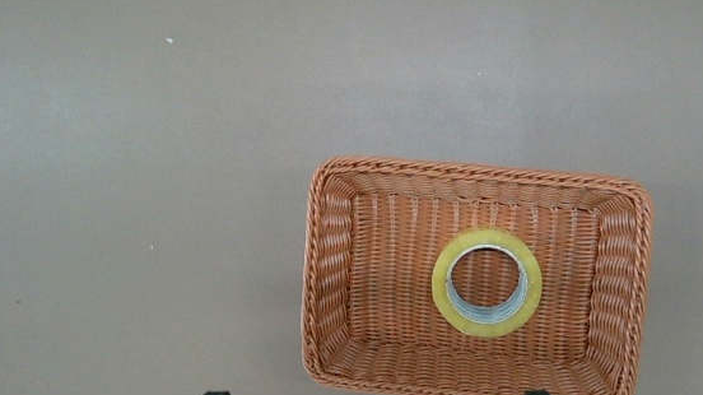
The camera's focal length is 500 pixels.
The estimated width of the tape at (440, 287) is 11 centimeters.
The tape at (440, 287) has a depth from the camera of 50 centimeters.
